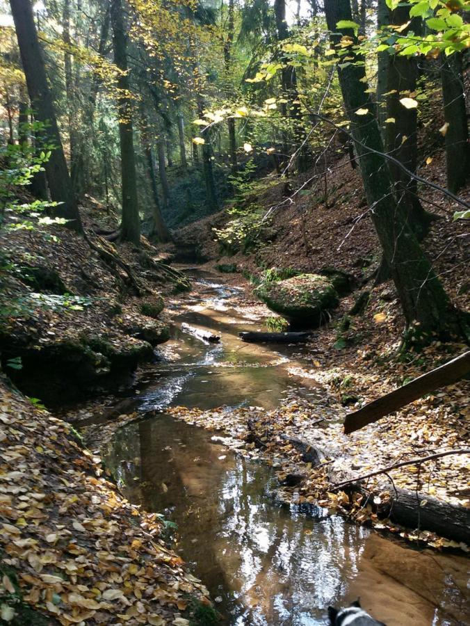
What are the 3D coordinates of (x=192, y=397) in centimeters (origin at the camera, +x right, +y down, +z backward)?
(-84, 165, -833)

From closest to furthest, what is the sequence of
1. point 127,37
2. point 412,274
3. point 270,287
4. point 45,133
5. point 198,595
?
point 198,595
point 412,274
point 45,133
point 270,287
point 127,37

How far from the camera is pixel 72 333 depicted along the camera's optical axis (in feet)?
25.4

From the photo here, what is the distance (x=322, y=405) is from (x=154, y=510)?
3.58 metres

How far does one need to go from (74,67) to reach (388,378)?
2016 cm

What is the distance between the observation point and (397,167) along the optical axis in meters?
9.08

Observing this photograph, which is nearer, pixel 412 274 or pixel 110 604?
pixel 110 604

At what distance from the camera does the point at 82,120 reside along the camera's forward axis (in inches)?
690

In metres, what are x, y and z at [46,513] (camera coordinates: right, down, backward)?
(-1.40, 1.49, -3.16)

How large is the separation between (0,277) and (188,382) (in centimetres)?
452

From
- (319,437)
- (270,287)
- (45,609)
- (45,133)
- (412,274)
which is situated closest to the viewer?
(45,609)

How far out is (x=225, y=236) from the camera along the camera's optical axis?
665 inches

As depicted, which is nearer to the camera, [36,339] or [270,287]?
[36,339]

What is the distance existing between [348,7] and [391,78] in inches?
102

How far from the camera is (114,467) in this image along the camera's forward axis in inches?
228

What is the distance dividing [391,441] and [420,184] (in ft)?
29.3

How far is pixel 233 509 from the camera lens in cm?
480

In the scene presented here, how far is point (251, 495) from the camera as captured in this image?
5.05 m

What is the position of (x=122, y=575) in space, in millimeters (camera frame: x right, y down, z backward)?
(-790, 1835, -2973)

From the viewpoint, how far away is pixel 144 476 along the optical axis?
5.58 meters

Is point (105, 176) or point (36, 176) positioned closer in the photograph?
point (36, 176)

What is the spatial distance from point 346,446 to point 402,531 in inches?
58.0

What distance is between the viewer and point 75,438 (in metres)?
4.67
